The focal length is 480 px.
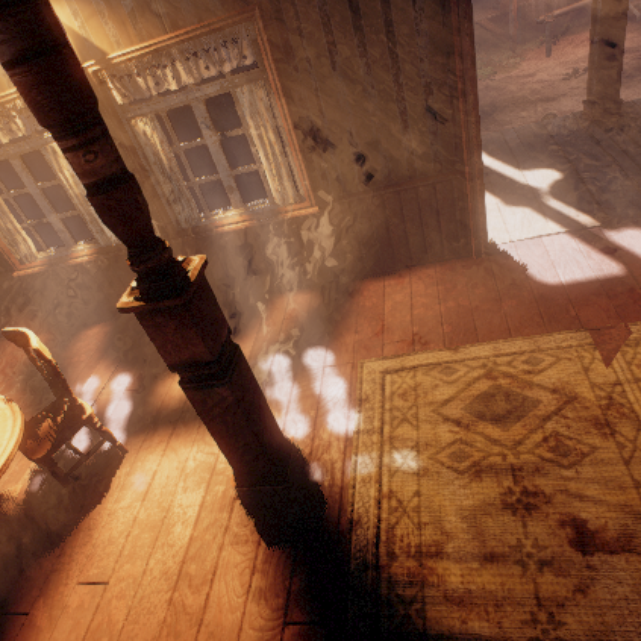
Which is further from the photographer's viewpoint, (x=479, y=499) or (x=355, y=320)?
(x=355, y=320)

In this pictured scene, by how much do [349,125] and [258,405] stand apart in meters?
2.57

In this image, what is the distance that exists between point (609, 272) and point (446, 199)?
1.47m

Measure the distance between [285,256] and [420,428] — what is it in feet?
7.95

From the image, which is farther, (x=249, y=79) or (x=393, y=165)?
(x=393, y=165)

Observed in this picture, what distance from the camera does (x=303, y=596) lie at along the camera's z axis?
2.60 m

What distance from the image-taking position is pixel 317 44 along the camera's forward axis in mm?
3815

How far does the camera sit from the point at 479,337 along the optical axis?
151 inches

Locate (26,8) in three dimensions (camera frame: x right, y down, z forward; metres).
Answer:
(-0.98, -1.03, 1.63)

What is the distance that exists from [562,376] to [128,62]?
409 cm

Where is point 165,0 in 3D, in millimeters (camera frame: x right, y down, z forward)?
(-1173, -2408, 3741)

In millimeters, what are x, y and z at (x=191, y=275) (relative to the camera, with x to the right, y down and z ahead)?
(-612, -211, 2293)

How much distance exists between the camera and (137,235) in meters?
2.13

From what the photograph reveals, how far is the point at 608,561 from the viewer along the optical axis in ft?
7.63

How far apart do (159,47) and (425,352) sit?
3.17 meters

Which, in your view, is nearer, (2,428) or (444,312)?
(2,428)

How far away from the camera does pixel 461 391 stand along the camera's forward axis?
342 centimetres

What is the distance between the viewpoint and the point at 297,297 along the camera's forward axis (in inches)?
197

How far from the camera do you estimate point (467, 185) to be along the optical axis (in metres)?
4.28

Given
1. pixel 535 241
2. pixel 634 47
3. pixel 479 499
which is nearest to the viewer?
pixel 479 499

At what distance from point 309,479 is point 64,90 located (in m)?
2.52

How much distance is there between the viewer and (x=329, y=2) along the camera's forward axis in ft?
11.9

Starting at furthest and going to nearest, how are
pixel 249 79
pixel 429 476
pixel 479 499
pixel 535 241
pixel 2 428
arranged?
pixel 535 241
pixel 249 79
pixel 2 428
pixel 429 476
pixel 479 499
